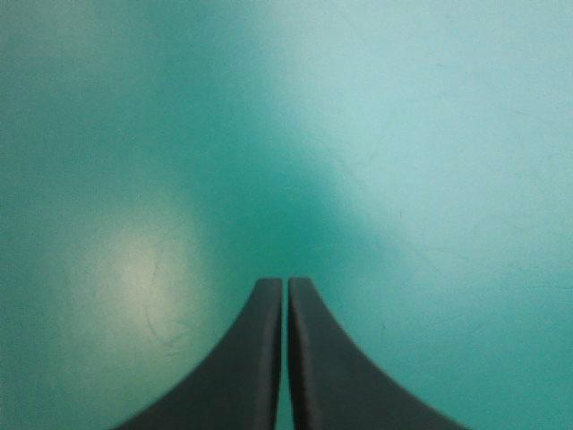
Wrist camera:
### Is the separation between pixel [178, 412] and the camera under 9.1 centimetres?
Yes

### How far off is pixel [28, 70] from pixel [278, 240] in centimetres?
16 centimetres

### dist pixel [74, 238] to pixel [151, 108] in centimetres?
8 centimetres

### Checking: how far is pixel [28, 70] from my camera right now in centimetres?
24 centimetres

